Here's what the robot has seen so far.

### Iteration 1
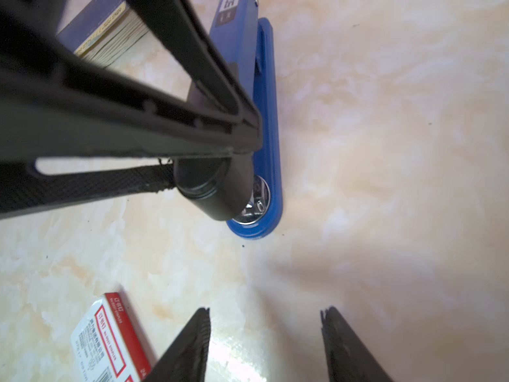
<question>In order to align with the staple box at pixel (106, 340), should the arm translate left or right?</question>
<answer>left</answer>

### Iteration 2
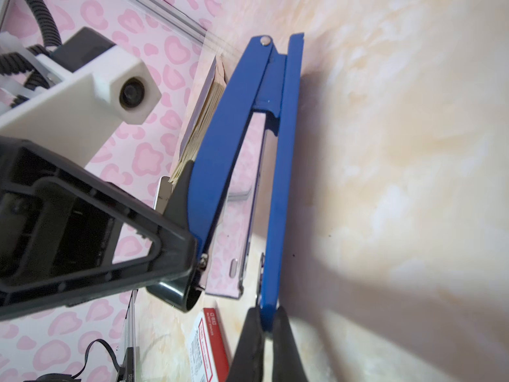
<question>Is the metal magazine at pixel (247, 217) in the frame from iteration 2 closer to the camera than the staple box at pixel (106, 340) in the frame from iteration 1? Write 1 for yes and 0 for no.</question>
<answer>1</answer>
